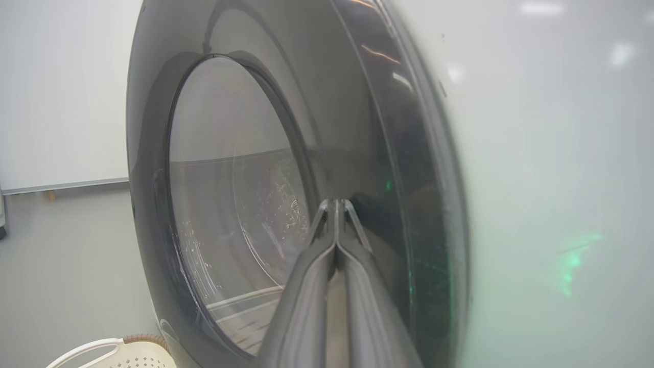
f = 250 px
[INFO] depth to the spot at pixel (76,29): 76 cm
[INFO] the spot at pixel (77,35) range from camera: 76 cm
